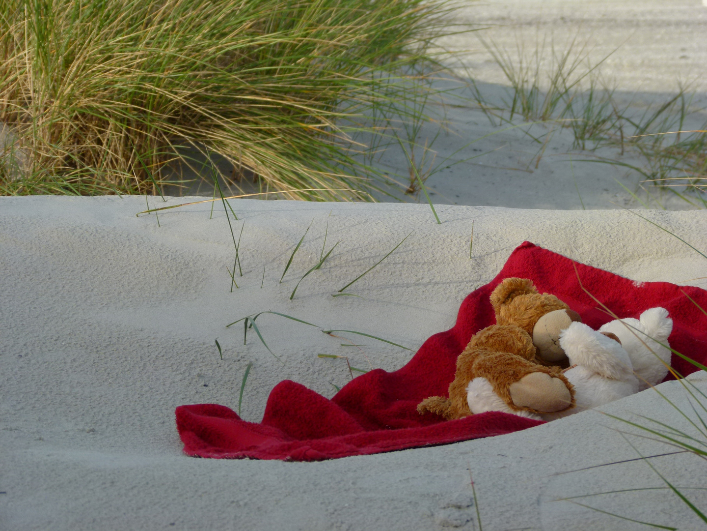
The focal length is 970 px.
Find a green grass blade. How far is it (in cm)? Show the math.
Location: (268, 311)
Edge pixels: (228, 323), (318, 327)
Span in the image = sqrt((318 - 228)^2 + (327 - 323)^2) = 90 px
True span: about 11.2 cm
Depth = focal length * true span / span in the image = 970 * 11.2 / 90 = 120.7 cm
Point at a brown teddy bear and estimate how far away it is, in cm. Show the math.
Location: (509, 360)
Edge pixels: (461, 417), (550, 295)
Span in the image = sqrt((550 - 461)^2 + (417 - 295)^2) = 151 px
True span: about 16.1 cm
Depth = focal length * true span / span in the image = 970 * 16.1 / 151 = 103.4 cm
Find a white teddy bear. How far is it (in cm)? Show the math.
Location: (599, 364)
Edge pixels: (472, 410), (671, 330)
Span in the image = sqrt((671 - 472)^2 + (410 - 330)^2) = 214 px
True span: about 22.5 cm
Depth = focal length * true span / span in the image = 970 * 22.5 / 214 = 102.0 cm
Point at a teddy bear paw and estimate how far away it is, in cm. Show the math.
Location: (540, 393)
Edge pixels: (508, 389), (571, 397)
Span in the image = sqrt((571 - 508)^2 + (397 - 389)^2) = 64 px
True span: about 6.4 cm
Depth = focal length * true span / span in the image = 970 * 6.4 / 64 = 97.0 cm
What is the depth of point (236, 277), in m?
1.294
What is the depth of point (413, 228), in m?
1.380
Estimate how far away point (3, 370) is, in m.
1.034
